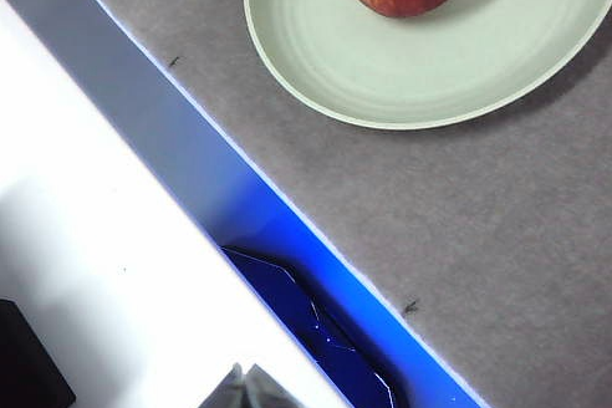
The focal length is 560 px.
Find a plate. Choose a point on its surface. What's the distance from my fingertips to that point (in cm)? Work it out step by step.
Where the fingertips would meet: pixel (245, 381), depth ≈ 13.4 cm
Plate: pixel (437, 62), depth ≈ 31.8 cm
Ahead = object depth - fingertip depth = 31.8 - 13.4 = 18.4 cm
Right of the fingertips ≈ 10.8 cm
Down from the fingertips ≈ -14.5 cm
Distance = √(ahead² + right² + down²) = √(18.4² + 10.8² + (-14.5)²) = 25.8 cm
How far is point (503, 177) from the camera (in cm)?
29.9
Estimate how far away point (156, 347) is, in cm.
34.2
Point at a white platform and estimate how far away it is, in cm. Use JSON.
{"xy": [25, 224], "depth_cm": 38.5}
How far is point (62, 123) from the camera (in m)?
0.390
